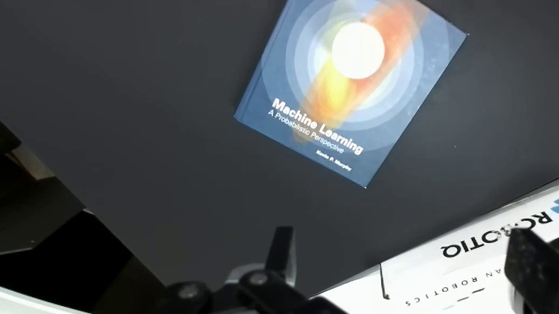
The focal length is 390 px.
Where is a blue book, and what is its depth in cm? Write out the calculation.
Position in the image: (354, 110)
Edges: (273, 32), (417, 108)
Apparent size = sqrt((417 - 273)^2 + (108 - 32)^2) = 163 px
True size ≈ 20.6 cm
Depth = focal length * true size / apparent size = 390 * 20.6 / 163 = 49.3 cm
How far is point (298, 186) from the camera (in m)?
0.619
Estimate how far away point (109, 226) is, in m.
0.654
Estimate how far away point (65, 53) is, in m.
0.532
